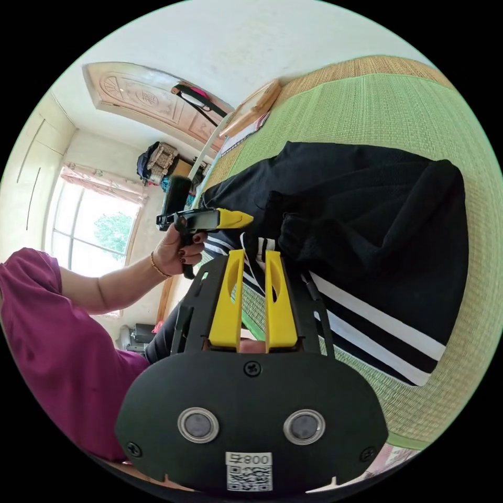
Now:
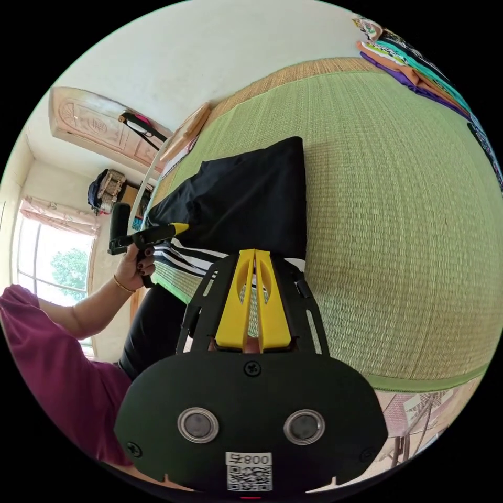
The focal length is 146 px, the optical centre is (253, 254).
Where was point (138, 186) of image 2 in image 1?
[191, 162]
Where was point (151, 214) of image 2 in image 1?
[208, 195]
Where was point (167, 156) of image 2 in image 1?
[228, 132]
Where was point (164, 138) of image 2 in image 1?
[224, 113]
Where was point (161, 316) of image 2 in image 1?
hidden
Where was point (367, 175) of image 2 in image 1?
out of view
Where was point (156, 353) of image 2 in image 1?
hidden
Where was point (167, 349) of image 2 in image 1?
hidden
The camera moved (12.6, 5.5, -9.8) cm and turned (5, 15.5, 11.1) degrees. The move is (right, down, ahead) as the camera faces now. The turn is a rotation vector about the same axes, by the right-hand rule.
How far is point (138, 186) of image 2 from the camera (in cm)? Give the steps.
Same point in image 1: (191, 162)
Lens distortion: too large to triangulate
Estimated depth ≈ 204.3 cm
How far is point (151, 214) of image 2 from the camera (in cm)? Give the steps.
Same point in image 1: (208, 195)
Lens distortion: too large to triangulate
Estimated depth ≈ 59.6 cm
